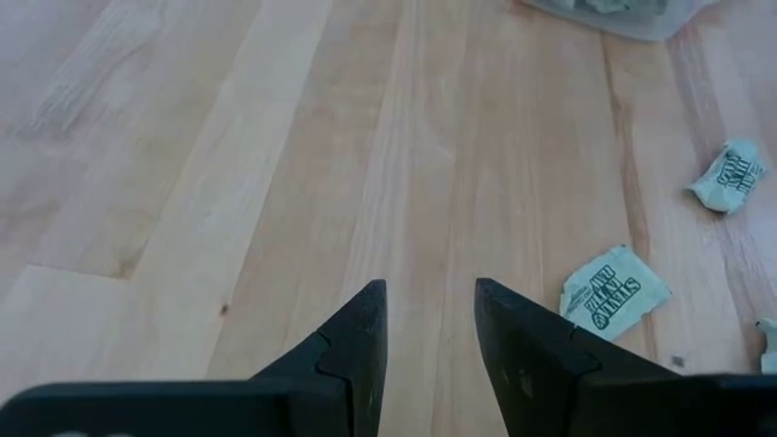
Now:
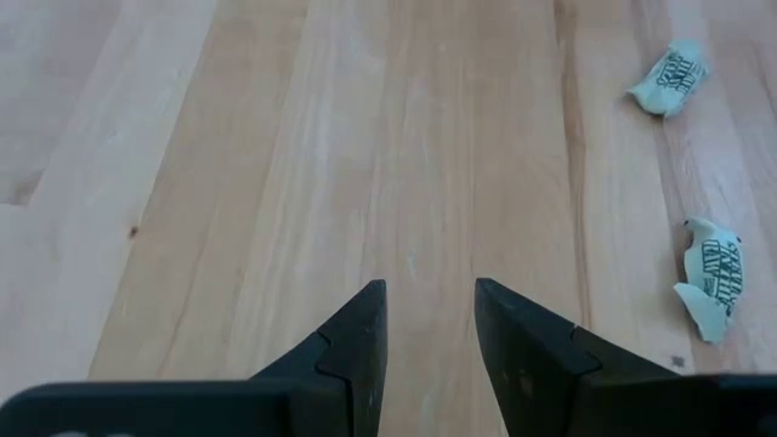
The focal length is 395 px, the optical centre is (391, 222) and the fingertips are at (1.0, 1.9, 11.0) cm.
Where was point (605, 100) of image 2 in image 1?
[665, 194]
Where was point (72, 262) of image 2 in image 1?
[167, 337]
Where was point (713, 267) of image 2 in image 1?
out of view
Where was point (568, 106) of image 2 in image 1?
[630, 199]
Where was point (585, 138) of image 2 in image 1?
[649, 232]
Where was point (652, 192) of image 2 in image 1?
[719, 287]
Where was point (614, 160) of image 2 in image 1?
[679, 256]
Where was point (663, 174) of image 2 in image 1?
[728, 270]
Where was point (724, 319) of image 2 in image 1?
out of view
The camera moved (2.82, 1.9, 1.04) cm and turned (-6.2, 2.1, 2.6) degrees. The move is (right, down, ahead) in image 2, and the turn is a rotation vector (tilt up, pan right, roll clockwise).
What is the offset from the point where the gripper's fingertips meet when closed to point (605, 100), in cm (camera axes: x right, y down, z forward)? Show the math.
In image 1: (665, 194)
Lens distortion: small
Corrected for the turn = (665, 194) rotated by (6.2, -2.1, -2.6) degrees = (646, 140)
Parallax in x = 646 - 605 = 41 px
Pixels from centre = 646 - 391 = 255 px
Depth = (focal length × move right - pixels from centre × move ahead) / parallax = (395 × 2.82 - 255 × 1.04) / 41 = (1113.9 - 265.2) / 41 = 848.7 / 41 = 20.7 cm
Right of the camera ≈ 11.4 cm
Down from the camera ≈ -6.5 cm
Offset = (right, down, depth) - fingertips = (11.4, -6.5, 20.7) - (1.0, 1.9, 11.0) = (10.4, -8.4, 9.7) cm
Between the fingers? no
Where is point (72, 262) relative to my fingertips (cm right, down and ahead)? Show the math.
In image 1: (167, 337)
Lens distortion: small
Corrected for the turn = (167, 337) rotated by (6.2, -2.1, -2.6) degrees = (158, 304)
Parallax in x = 158 - 72 = 86 px
Pixels from centre = 158 - 391 = -233 px
Depth = (focal length × move right - pixels from centre × move ahead) / parallax = (395 × 2.82 - (-233) × 1.04) / 86 = (1113.9 - (-242.32)) / 86 = 1356.22 / 86 = 15.8 cm
Right of the camera ≈ -13.0 cm
Down from the camera ≈ 1.6 cm
Offset = (right, down, depth) - fingertips = (-13.0, 1.6, 15.8) - (1.0, 1.9, 11.0) = (-14.0, -0.3, 4.8) cm
Between the fingers? no
